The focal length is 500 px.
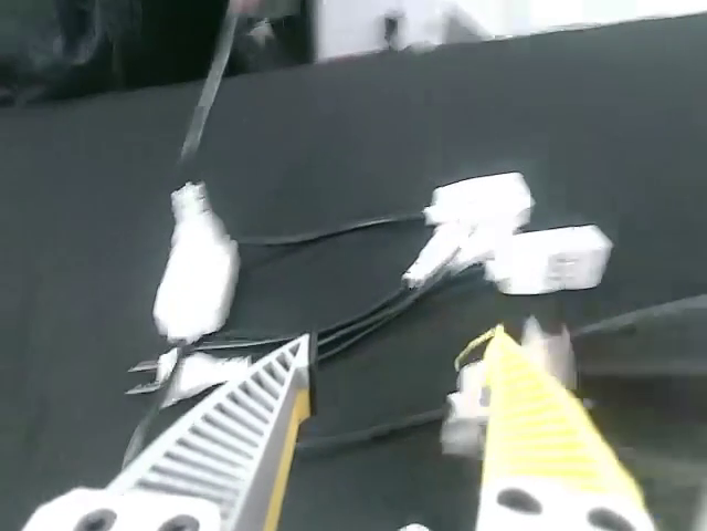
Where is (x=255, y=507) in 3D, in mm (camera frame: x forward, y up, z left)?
(82, -39, 16)

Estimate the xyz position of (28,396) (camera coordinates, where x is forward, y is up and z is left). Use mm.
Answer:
(253, -65, 164)

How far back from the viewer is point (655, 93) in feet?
1.376

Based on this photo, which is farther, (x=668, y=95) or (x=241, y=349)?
(x=668, y=95)

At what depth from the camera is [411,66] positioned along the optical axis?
47.4 centimetres

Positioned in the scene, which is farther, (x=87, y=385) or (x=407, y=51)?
(x=407, y=51)

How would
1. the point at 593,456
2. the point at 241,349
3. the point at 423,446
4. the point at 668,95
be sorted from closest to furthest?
1. the point at 593,456
2. the point at 423,446
3. the point at 241,349
4. the point at 668,95

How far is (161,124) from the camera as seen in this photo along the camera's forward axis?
1.375ft

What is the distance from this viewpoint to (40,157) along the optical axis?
0.390m

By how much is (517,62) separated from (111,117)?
0.367m

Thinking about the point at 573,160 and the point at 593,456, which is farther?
the point at 573,160

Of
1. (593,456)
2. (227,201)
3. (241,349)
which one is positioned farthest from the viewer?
(227,201)

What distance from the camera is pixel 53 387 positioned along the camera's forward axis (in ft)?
0.839

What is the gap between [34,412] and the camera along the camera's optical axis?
24.7 cm

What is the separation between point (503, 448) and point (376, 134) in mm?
342

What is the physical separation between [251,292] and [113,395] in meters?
0.089

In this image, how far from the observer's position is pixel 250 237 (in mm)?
326

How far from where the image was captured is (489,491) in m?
0.076

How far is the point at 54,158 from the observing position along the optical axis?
0.389 m

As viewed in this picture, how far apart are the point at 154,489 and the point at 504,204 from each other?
0.906ft

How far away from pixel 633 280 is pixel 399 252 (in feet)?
0.450

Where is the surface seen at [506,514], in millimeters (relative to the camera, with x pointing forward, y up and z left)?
(72, -36, -22)

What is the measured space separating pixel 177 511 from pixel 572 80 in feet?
1.550
